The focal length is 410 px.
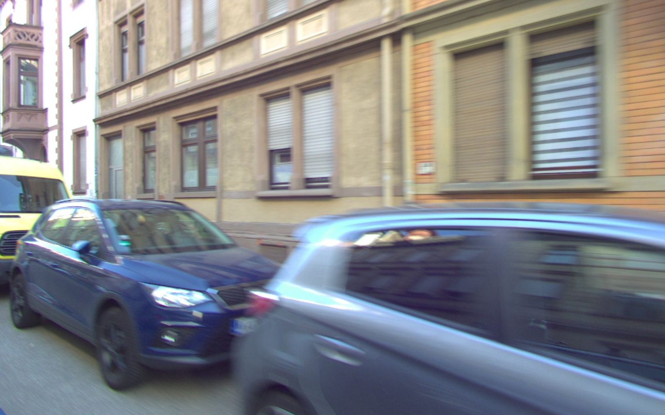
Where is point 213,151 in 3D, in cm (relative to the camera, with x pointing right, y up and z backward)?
(-307, 141, -1050)

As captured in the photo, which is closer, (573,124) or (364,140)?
(573,124)

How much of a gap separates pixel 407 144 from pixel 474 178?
1060 mm

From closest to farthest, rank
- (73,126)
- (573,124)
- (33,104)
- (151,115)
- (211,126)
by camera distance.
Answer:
(573,124) → (211,126) → (151,115) → (73,126) → (33,104)

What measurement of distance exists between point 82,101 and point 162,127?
5.71m

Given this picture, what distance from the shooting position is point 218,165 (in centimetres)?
927

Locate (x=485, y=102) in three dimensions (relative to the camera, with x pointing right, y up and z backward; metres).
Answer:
(2.12, 1.42, -5.86)

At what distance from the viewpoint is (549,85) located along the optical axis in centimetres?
557

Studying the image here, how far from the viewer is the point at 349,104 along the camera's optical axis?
7078 mm

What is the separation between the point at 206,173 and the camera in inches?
395

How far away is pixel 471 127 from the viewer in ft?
19.8

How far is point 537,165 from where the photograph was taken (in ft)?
18.2

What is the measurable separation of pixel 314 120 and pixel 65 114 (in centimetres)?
1240

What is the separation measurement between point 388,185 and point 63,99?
48.4ft

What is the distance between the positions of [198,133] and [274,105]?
9.08 feet

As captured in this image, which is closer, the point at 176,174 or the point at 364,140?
the point at 364,140

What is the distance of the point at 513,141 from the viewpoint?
5534 millimetres

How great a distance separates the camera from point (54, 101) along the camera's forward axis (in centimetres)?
1549

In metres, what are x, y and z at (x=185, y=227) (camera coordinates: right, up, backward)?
(-1.60, -0.21, -4.43)

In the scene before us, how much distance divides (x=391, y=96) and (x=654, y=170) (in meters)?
3.39

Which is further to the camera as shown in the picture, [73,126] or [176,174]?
[73,126]

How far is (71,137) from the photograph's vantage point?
1476 centimetres

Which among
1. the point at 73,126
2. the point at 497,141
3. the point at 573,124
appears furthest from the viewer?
the point at 73,126
